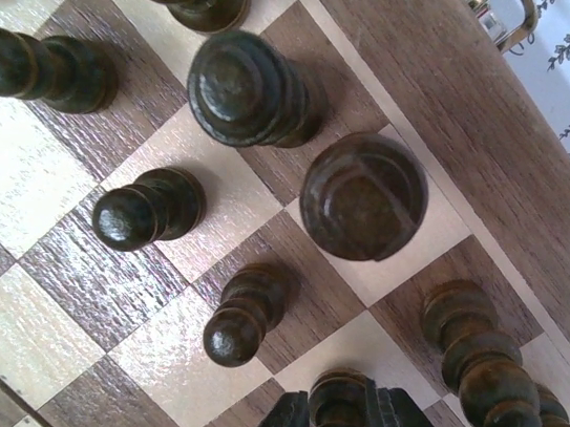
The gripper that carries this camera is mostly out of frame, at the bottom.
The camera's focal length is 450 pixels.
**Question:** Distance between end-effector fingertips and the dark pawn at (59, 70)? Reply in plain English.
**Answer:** The separation between the fingertips and the dark pawn at (59, 70) measures 8.6 centimeters.

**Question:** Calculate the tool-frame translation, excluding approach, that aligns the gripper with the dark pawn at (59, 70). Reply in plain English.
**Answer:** The alignment correction needed for the dark pawn at (59, 70) in the end effector's frame is 5.3 centimeters to the left and 6.7 centimeters up.

